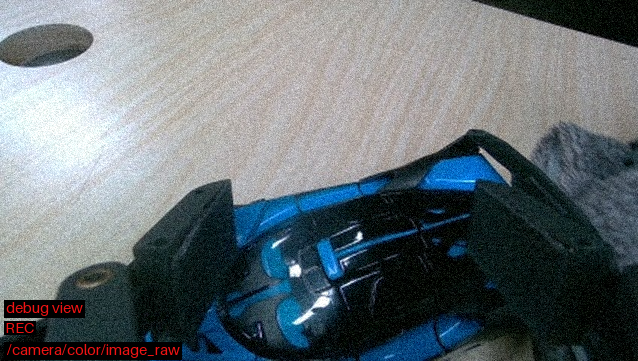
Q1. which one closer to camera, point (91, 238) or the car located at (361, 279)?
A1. Between point (91, 238) and the car located at (361, 279), the one more in the foreground is the car located at (361, 279).

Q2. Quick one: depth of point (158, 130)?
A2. Measured from the camera, point (158, 130) is 162 millimetres away.

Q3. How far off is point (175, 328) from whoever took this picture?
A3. Measured from the camera, point (175, 328) is 65 millimetres away.

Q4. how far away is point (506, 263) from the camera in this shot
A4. The distance between the lens and point (506, 263) is 74 millimetres.

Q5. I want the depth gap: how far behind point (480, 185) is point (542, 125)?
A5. From the camera, point (542, 125) is more distant than point (480, 185) by 110 millimetres.

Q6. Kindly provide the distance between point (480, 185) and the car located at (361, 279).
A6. A string stretched from point (480, 185) to the car located at (361, 279) would measure 41 millimetres.

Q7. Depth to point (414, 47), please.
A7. The estimated depth of point (414, 47) from the camera is 237 millimetres.

